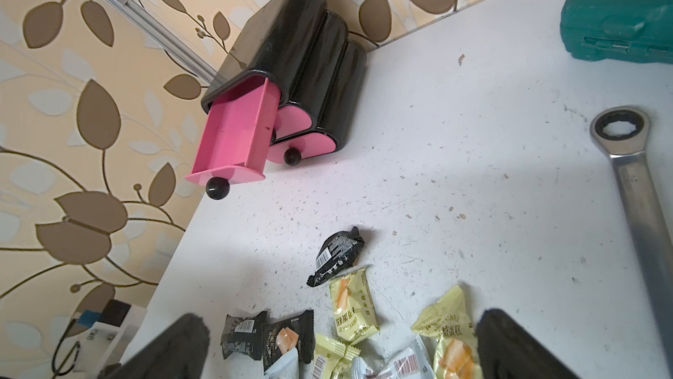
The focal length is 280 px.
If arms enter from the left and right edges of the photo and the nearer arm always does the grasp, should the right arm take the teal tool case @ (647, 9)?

Yes

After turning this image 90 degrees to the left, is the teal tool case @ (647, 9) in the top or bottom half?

Top

